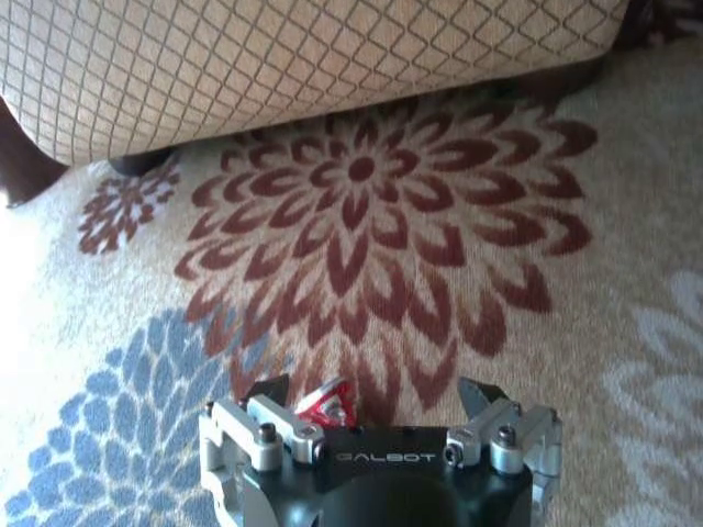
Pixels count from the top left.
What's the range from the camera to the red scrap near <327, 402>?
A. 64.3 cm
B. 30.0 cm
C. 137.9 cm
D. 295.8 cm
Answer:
B
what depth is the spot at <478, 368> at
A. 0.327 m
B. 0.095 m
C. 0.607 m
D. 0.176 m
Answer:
A
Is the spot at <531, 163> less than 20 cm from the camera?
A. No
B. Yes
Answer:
A
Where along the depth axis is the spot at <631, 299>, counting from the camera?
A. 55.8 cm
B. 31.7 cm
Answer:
B
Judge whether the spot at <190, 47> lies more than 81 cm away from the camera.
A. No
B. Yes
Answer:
A
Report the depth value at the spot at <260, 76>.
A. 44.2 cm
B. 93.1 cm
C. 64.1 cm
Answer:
A
